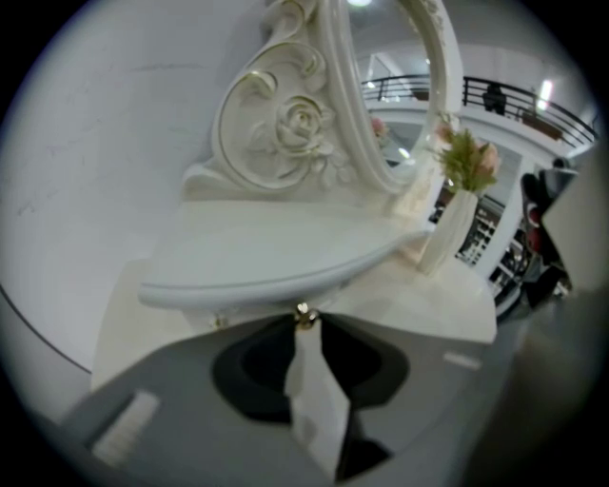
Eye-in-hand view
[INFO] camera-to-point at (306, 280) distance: 74 mm
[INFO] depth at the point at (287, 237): 107 mm
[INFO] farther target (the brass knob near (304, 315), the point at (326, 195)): the point at (326, 195)
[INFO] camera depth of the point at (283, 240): 102 mm
